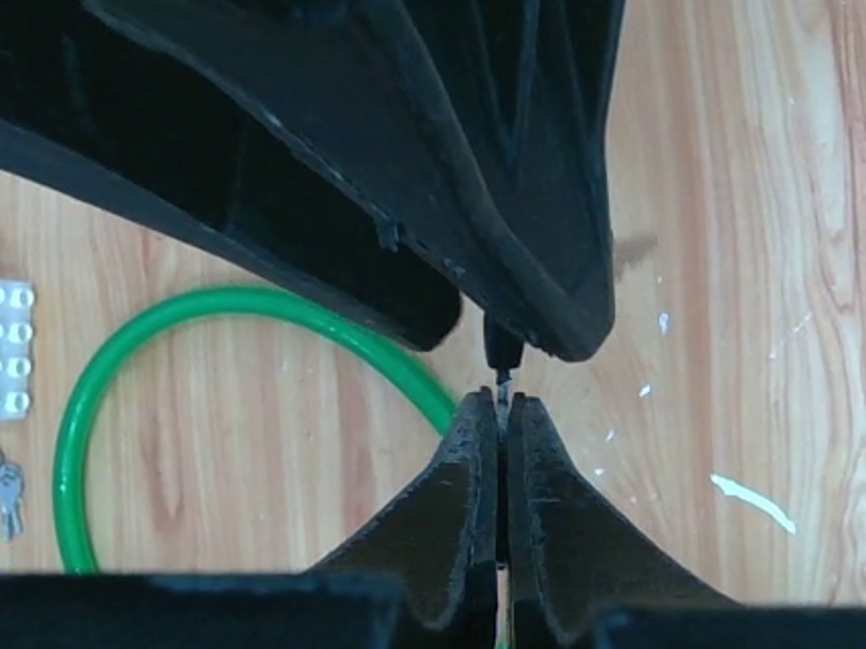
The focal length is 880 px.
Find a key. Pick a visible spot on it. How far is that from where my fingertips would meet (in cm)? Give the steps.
Where the fingertips would meet: pixel (505, 412), depth: about 14.9 cm
Key: pixel (7, 478), depth: about 40.9 cm
Forward = object depth - fingertip depth = 40.9 - 14.9 = 26.0 cm
Right of the fingertips: about -23.7 cm
Down from the fingertips: about 6.2 cm
Total distance = sqrt(forward^2 + right^2 + down^2) = sqrt(26.0^2 + (-23.7)^2 + 6.2^2) = 35.7 cm
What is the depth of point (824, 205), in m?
0.310
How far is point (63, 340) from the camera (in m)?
0.406
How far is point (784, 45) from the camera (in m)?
0.317
